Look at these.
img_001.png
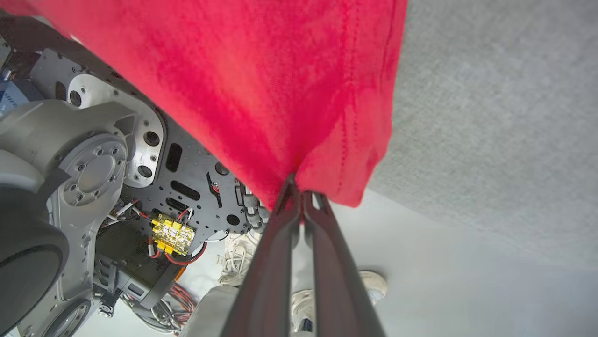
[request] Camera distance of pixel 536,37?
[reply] ~0.086 metres
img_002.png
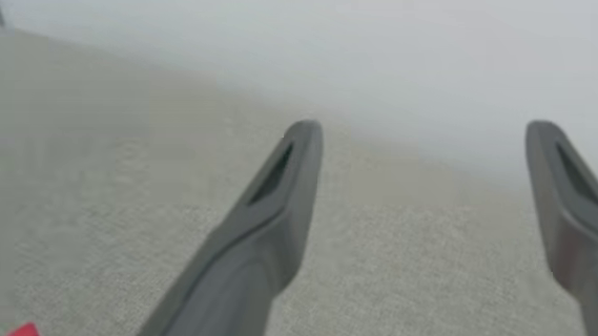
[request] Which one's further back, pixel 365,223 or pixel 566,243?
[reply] Pixel 365,223
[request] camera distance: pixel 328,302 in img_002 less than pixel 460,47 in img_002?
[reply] Yes
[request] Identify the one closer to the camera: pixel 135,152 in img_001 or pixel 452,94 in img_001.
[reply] Pixel 452,94 in img_001
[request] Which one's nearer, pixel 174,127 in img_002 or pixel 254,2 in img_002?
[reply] Pixel 174,127 in img_002
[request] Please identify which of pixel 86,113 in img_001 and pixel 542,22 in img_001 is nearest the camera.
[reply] Pixel 542,22 in img_001
